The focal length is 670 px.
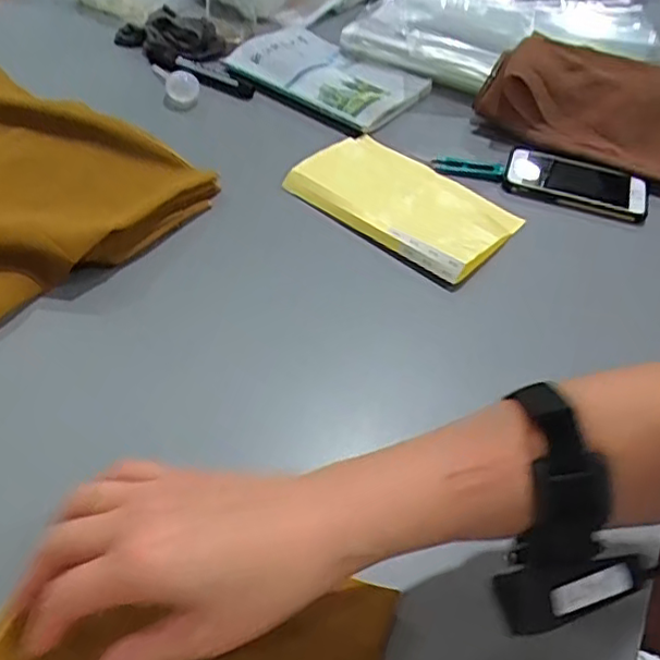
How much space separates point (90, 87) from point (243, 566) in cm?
63.3

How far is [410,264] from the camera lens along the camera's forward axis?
0.560 m

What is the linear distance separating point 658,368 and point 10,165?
0.522 meters

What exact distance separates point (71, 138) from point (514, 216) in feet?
1.347

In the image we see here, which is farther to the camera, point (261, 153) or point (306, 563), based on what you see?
point (261, 153)

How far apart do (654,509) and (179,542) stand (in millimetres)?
226

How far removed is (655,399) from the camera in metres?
0.314

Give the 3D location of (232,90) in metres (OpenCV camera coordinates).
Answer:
(-0.102, -0.251, 0.700)

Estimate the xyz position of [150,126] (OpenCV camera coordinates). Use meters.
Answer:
(-0.190, -0.215, 0.706)

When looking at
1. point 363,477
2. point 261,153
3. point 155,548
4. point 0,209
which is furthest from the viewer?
point 261,153

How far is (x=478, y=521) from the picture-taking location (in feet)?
1.007

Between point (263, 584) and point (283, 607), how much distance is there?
14 mm

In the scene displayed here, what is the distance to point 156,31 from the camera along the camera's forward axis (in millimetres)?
732

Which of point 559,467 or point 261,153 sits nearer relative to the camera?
point 559,467

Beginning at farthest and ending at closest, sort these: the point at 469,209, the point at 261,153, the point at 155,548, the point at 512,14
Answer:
the point at 512,14
the point at 261,153
the point at 469,209
the point at 155,548

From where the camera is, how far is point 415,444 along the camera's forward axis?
0.329m

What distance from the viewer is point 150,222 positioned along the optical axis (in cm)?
53.4

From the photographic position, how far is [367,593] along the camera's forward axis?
362 millimetres

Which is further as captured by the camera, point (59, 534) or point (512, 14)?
point (512, 14)

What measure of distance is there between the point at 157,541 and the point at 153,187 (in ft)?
1.147

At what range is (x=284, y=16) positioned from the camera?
32.52 inches

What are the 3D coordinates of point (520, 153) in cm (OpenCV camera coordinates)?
(18.7, -17.4, 65.6)

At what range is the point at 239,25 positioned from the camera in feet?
2.569
